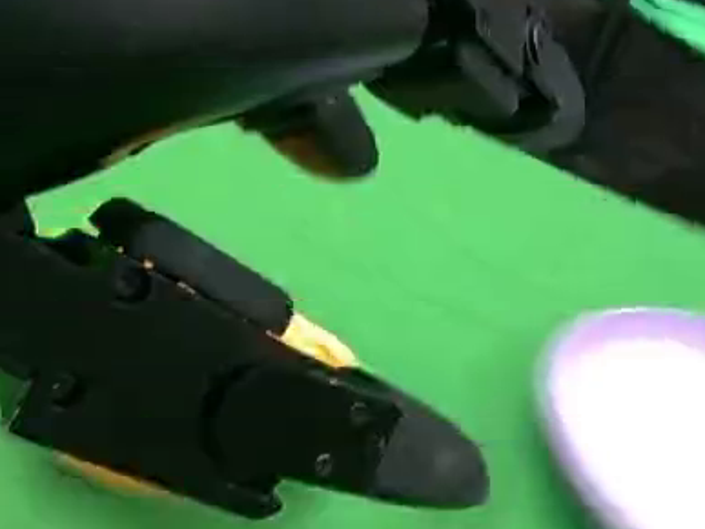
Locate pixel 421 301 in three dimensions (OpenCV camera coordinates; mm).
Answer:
(34, 18, 347)

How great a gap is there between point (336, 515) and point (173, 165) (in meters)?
0.258

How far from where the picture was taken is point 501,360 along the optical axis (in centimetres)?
31.9

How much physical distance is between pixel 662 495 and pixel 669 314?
0.117 meters

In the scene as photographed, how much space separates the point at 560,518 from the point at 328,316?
0.433ft

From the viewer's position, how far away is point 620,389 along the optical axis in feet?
0.993

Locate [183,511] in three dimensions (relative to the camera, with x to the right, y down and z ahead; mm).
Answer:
(-50, 75, 225)

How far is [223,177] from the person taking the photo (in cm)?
42.5

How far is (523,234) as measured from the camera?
43.3 centimetres

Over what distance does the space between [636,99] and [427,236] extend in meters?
0.646

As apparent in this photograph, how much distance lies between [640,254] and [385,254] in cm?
17.4

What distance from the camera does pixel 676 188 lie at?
0.953 meters

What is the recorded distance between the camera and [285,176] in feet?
1.450

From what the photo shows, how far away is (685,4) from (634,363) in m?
0.860

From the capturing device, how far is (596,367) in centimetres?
30.8

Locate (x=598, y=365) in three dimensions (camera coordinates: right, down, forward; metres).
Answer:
(0.109, 0.045, 0.310)

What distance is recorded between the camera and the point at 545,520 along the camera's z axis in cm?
24.2

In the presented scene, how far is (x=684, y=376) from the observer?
321 millimetres
